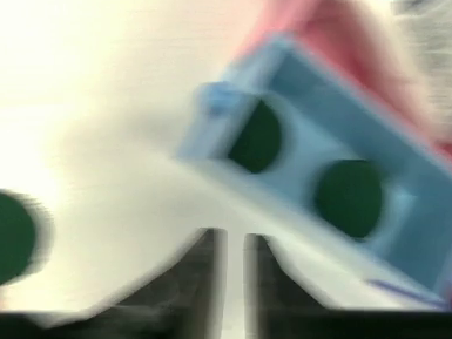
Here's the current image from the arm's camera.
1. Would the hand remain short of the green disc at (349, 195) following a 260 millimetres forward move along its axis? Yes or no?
No
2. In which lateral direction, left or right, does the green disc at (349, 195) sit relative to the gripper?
Right
